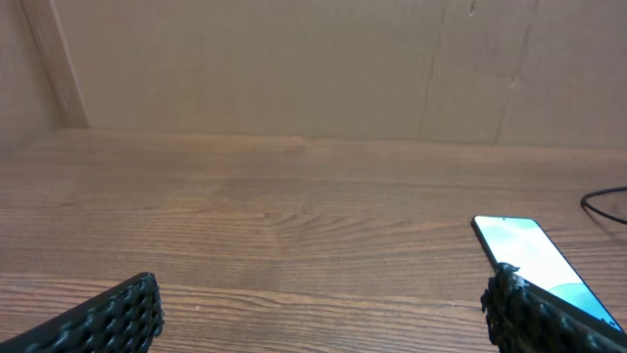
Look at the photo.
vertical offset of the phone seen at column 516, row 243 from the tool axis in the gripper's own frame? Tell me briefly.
Shift 0.146 m down.
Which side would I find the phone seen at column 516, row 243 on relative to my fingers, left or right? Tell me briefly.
My answer: right.
